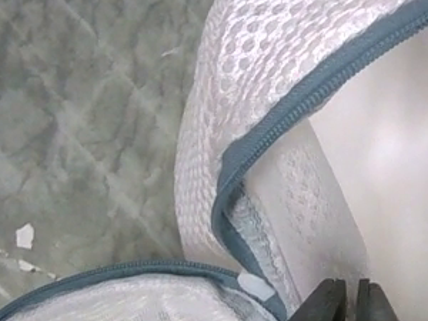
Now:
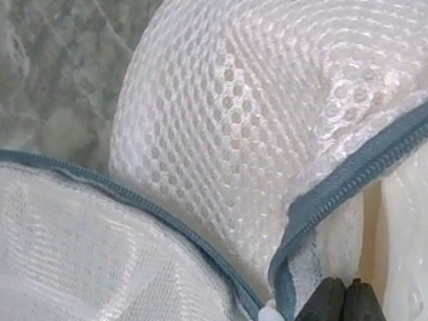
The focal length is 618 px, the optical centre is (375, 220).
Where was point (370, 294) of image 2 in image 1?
moved
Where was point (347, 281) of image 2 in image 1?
moved
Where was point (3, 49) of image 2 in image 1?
out of view
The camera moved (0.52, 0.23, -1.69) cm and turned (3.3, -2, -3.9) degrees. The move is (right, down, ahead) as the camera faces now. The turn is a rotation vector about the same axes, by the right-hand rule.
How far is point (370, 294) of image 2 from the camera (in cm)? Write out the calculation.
In image 1: it moved, so can't triangulate
Depth ≈ 13.0 cm
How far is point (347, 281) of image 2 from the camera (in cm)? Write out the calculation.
In image 1: it moved, so can't triangulate
Depth ≈ 14.1 cm
